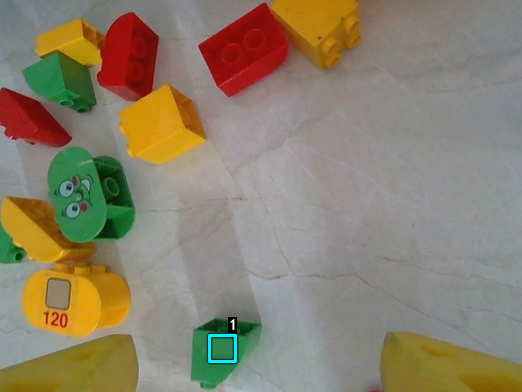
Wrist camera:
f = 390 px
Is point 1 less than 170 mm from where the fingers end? yes
